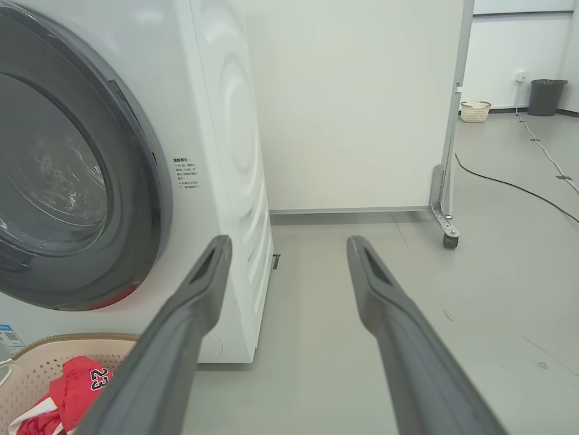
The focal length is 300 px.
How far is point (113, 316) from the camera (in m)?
0.577
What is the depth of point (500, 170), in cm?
153.2
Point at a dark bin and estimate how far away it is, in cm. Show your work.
Position in the image: (546, 97)
Edges: (529, 95), (559, 99)
Apparent span = sqrt((559 - 529)**2 + (99 - 95)**2) = 30 px
True span ~ 24.4 cm
Depth = focal length * true span / apparent span = 300 * 24.4 / 30 = 244.0 cm
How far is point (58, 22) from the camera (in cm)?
32.6
